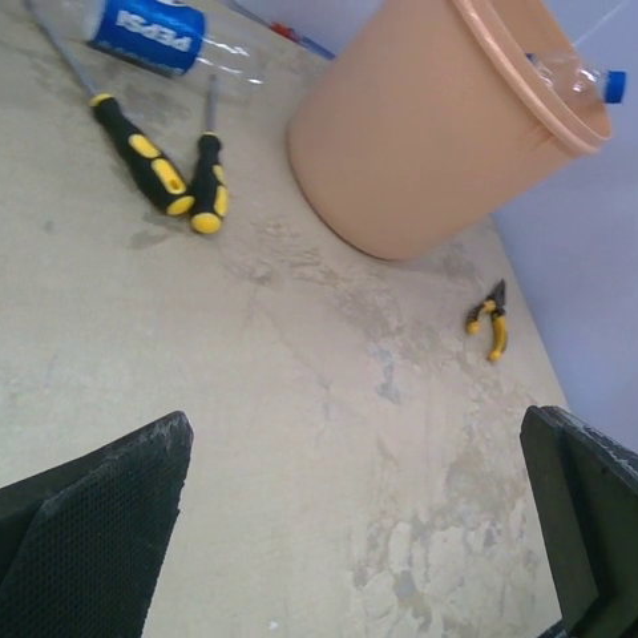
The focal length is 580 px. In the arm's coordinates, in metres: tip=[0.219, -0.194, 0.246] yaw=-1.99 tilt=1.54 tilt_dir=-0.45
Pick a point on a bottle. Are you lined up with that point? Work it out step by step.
Bottle: at (170, 39)
Spot straight below the gripper: (52, 594)
Error right in the image ~ -0.073 m, ignoring height (the point only appears right of the landing spot because of the viewpoint)
Error up in the image ~ 0.391 m
Image right, in the arm's axes = (cos(yaw), sin(yaw)) = (cos(-1.99), sin(-1.99)) = (-0.407, -0.913)
Image up, in the arm's axes = (-sin(yaw), cos(yaw)) = (0.913, -0.407)
Move = error right * image right + error up * image up = -0.073 * (-0.407, -0.913) + 0.391 * (0.913, -0.407) = (0.387, -0.092) m
Goal = tip + move = (0.219, -0.194) + (0.387, -0.092) = (0.606, -0.286) m
Distance to move = sqrt(0.387**2 + (-0.092)**2) = 0.398 m
Lined up (within 0.02 m)? 0.398 >= 0.02, so no
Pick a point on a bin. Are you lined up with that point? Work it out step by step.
Bin: at (432, 126)
Spot straight below the gripper: (52, 594)
Error right in the image ~ 0.118 m
Error up in the image ~ 0.349 m
Image right, in the arm's axes = (cos(yaw), sin(yaw)) = (cos(-1.99), sin(-1.99)) = (-0.407, -0.913)
Image up, in the arm's axes = (-sin(yaw), cos(yaw)) = (0.913, -0.407)
Move = error right * image right + error up * image up = 0.118 * (-0.407, -0.913) + 0.349 * (0.913, -0.407) = (0.271, -0.250) m
Goal = tip + move = (0.219, -0.194) + (0.271, -0.250) = (0.490, -0.444) m
Distance to move = sqrt(0.271**2 + (-0.250)**2) = 0.369 m
Lined up (within 0.02 m)? 0.369 >= 0.02, so no
